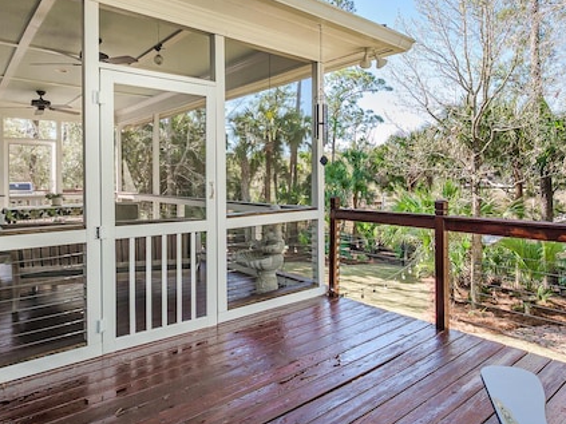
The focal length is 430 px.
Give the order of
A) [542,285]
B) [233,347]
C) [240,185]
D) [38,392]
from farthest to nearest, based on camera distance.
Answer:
1. [542,285]
2. [240,185]
3. [233,347]
4. [38,392]

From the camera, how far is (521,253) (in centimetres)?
566

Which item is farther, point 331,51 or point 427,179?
point 427,179

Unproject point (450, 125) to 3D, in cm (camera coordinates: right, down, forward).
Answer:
(286, -149, 709)

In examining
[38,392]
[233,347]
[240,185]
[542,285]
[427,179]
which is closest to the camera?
[38,392]

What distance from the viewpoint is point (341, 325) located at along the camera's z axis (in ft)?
12.1

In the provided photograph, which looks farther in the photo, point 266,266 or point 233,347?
point 266,266

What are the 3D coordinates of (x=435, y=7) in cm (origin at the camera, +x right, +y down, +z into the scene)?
(251, -337, 676)

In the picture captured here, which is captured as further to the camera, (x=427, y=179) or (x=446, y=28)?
(x=427, y=179)

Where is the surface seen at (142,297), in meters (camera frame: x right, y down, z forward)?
(-1.34, 0.82, 4.27)

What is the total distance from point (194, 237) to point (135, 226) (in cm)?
51

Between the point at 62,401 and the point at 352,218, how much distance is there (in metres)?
2.81

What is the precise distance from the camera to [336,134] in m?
13.1

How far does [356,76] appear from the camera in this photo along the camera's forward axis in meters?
13.3

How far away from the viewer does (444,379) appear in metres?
2.70

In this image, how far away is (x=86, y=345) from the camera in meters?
3.14

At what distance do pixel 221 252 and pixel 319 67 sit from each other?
217cm

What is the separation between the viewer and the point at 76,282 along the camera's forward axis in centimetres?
402

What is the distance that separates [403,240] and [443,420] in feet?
19.7

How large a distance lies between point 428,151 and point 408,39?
4017 mm

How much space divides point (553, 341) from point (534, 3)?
4984 millimetres

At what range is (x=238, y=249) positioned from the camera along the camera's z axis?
13.2 feet

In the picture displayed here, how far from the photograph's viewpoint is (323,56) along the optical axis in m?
4.43
